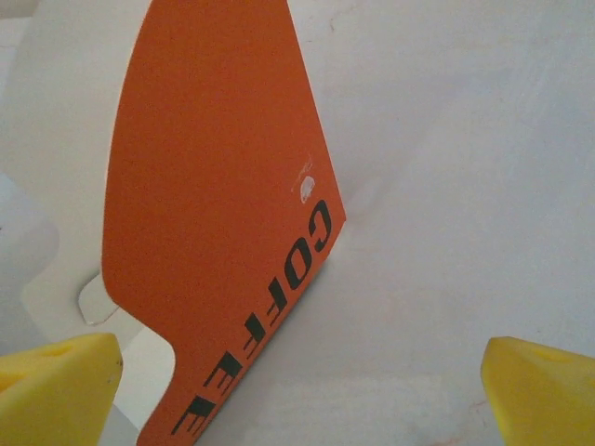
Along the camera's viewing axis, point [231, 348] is 12 centimeters out.
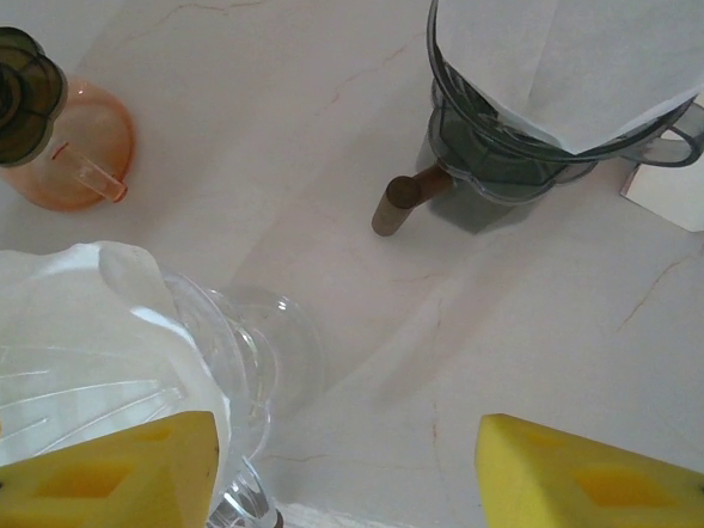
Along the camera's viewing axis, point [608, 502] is 7 centimeters out.
